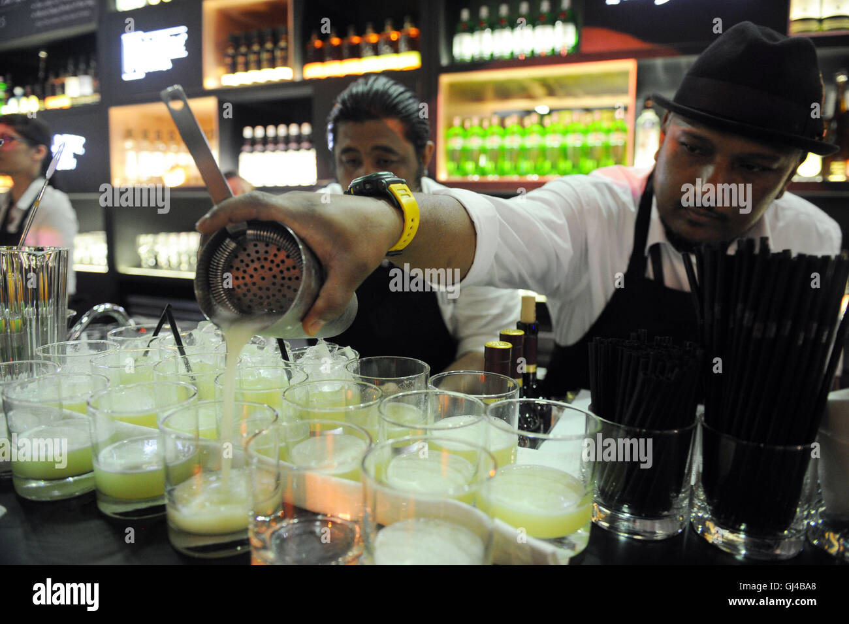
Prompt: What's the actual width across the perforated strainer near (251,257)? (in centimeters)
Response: 8.5

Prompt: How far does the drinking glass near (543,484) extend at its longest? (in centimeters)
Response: 11.7

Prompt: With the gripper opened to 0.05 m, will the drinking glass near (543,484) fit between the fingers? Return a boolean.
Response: false

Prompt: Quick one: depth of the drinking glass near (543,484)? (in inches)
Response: 20.5

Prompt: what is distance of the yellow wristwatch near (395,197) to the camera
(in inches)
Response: 25.5

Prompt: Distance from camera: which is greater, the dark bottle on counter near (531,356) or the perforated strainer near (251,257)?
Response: dark bottle on counter

